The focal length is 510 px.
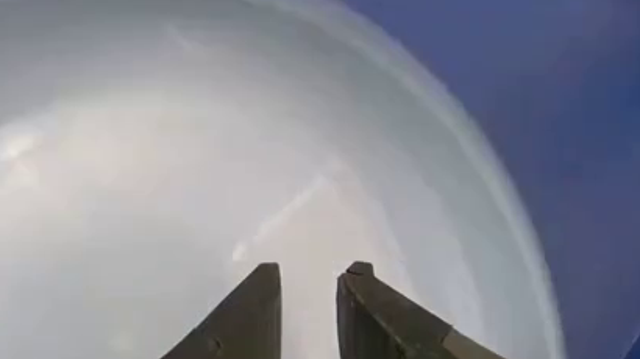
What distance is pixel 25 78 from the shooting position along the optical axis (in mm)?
200

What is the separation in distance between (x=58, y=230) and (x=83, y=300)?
0.030 meters

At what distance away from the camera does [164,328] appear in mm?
175

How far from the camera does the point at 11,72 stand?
0.652 ft

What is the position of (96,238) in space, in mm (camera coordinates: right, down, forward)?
(-87, 23, 186)

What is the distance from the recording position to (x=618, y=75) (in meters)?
0.284

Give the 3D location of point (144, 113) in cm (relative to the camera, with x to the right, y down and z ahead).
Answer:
(-7.5, -2.8, 20.9)

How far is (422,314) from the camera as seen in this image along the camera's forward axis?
8.1 centimetres

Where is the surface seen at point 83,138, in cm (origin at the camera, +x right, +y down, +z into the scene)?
(-9.8, -1.7, 20.0)

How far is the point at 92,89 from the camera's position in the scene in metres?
0.206

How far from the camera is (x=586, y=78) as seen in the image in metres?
0.280

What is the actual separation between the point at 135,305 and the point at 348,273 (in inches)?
4.33

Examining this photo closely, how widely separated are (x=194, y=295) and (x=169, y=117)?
0.077 metres

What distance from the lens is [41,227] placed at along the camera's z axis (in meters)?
0.184

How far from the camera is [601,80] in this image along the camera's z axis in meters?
0.282

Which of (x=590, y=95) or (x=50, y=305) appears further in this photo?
(x=590, y=95)

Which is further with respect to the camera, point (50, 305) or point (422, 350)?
point (50, 305)

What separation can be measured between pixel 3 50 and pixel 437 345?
209 mm

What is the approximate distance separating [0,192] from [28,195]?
0.44 inches

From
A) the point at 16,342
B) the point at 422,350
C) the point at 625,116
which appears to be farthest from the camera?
the point at 625,116

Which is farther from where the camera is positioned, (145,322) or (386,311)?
(145,322)

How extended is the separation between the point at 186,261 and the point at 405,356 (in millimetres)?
135

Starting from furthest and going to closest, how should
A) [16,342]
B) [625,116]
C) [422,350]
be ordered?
[625,116], [16,342], [422,350]
